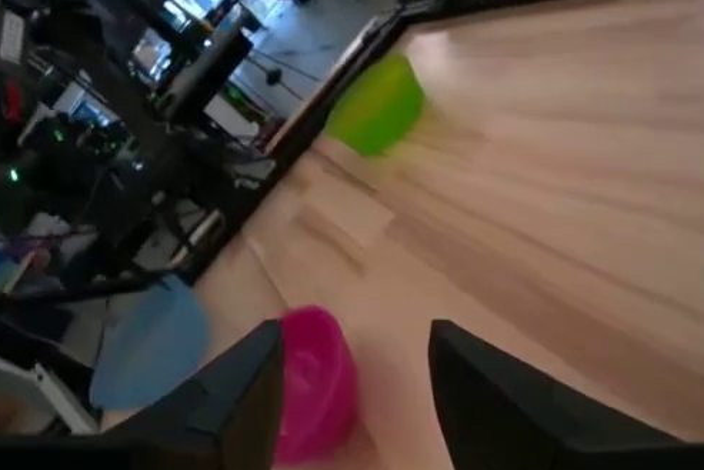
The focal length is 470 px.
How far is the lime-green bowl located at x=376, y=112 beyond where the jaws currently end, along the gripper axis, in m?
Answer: about 0.421 meters
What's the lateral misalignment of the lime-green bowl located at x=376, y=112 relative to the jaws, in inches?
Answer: 2.2 inches to the right
